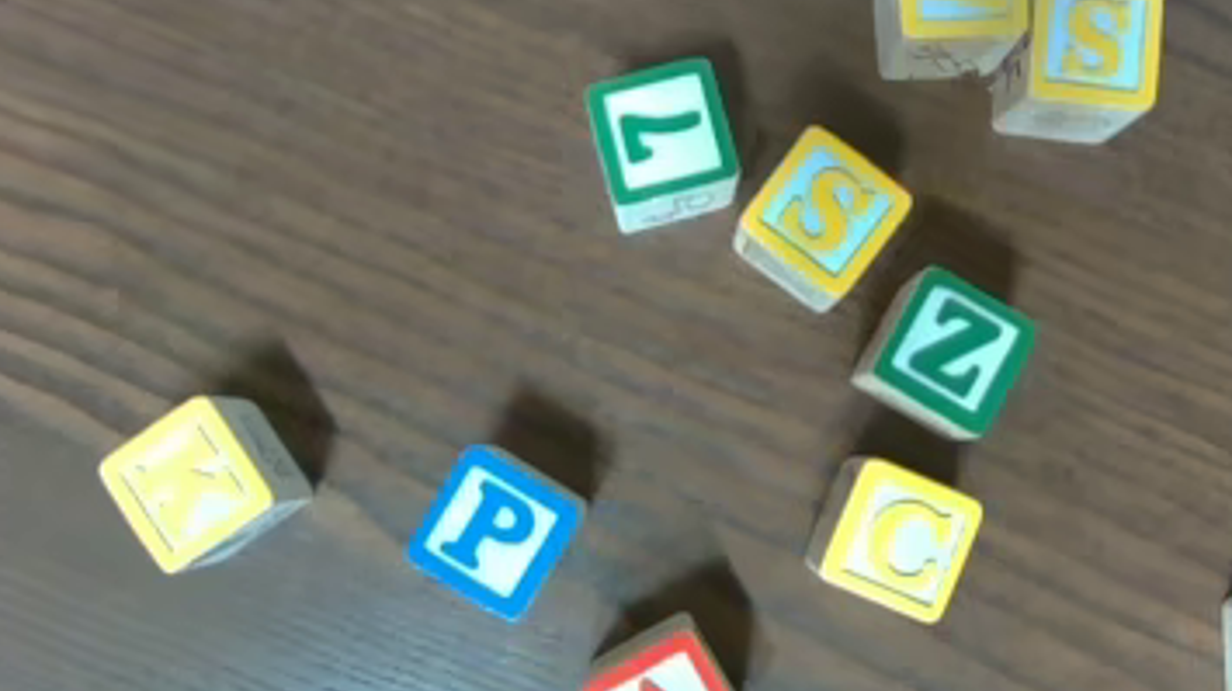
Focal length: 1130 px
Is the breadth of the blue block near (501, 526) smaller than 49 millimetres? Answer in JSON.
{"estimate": true}

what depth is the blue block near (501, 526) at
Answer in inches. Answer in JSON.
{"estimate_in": 10}

